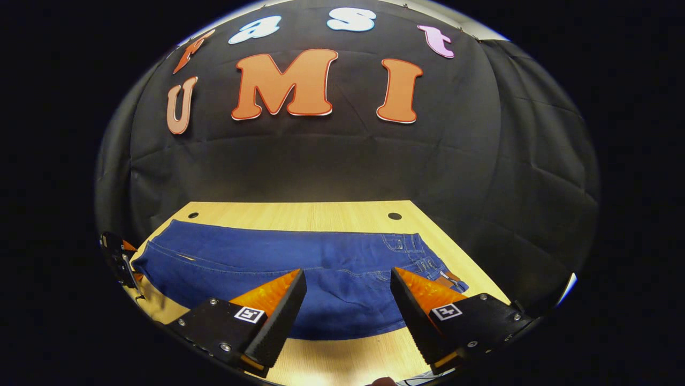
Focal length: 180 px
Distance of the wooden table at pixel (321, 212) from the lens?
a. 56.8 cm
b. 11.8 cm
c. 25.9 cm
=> a. 56.8 cm
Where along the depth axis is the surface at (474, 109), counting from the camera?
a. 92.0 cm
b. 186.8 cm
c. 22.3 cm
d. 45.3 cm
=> d. 45.3 cm
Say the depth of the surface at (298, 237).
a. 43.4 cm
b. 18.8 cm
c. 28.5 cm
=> a. 43.4 cm
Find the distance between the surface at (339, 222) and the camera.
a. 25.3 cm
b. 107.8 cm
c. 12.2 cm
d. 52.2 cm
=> d. 52.2 cm
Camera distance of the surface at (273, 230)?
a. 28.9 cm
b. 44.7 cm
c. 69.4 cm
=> b. 44.7 cm
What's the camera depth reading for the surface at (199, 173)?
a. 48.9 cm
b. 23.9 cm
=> a. 48.9 cm
